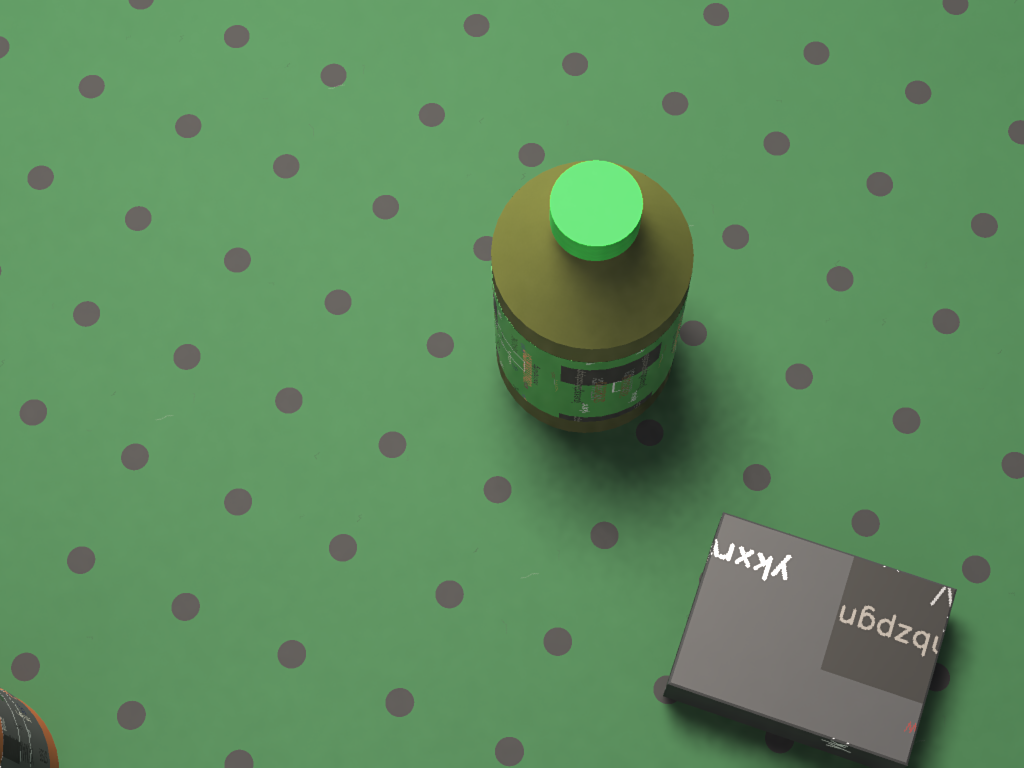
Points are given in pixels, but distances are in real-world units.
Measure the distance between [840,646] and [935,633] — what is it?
3.5 centimetres

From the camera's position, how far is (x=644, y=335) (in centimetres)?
66.2

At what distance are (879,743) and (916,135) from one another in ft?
0.831

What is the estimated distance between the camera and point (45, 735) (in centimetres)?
71.0

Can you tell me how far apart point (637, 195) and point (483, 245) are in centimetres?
15.9

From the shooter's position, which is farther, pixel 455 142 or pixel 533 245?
pixel 455 142

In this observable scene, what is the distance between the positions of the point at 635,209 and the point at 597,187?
0.57 inches

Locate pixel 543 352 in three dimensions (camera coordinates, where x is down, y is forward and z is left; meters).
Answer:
(-0.011, 0.677, -0.011)

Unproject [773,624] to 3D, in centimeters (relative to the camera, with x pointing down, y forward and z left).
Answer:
(8.7, 70.2, -9.4)

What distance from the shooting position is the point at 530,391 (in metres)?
0.729

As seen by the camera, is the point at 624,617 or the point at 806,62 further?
the point at 806,62

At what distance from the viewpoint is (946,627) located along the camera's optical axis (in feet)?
2.398

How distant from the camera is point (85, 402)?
0.761 m

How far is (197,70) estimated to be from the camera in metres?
0.805

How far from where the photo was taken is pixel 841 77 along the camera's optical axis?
31.55 inches

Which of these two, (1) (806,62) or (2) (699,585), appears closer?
(2) (699,585)

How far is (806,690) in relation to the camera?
69.5 centimetres
